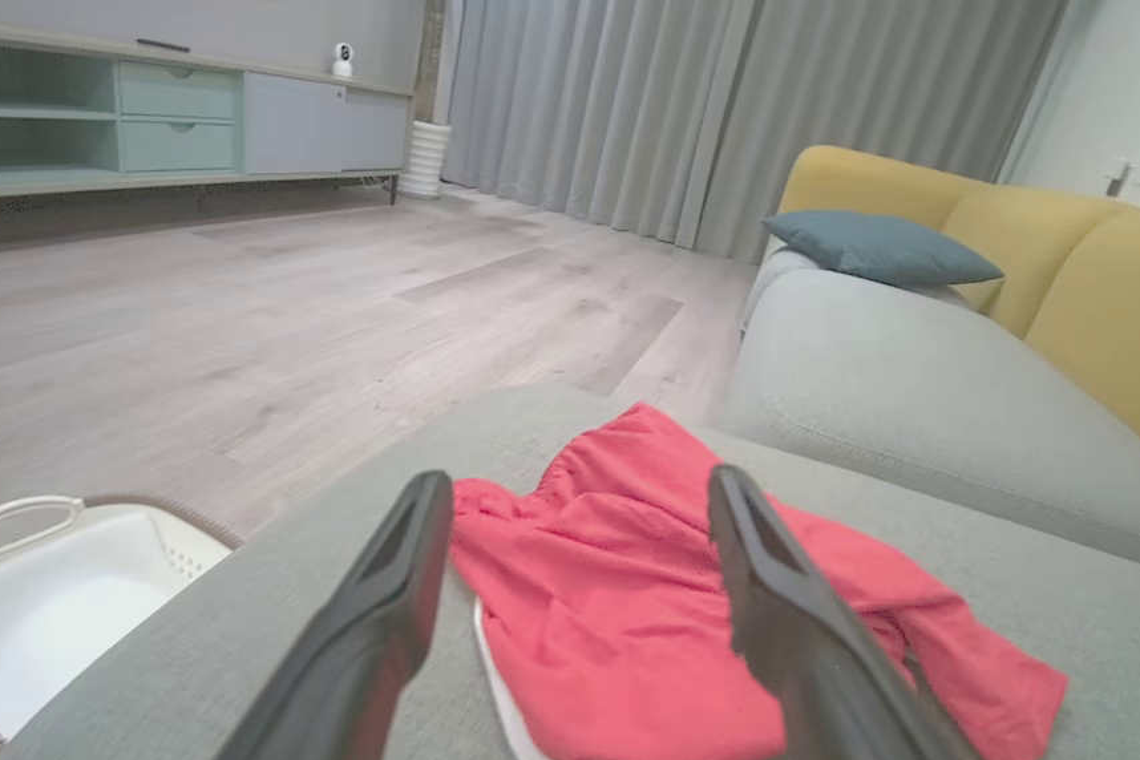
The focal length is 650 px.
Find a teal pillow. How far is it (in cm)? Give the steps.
Location: (885, 249)
Opposite edges: (766, 219), (999, 277)
Apparent size = sqrt((999 - 766)**2 + (277 - 219)**2) = 240 px
Actual size ~ 63.9 cm
Distance from the camera = focal length * actual size / apparent size = 650 * 63.9 / 240 = 173.1 cm
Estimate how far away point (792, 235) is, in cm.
184.1
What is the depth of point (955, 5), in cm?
304.7
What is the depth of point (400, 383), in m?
1.365
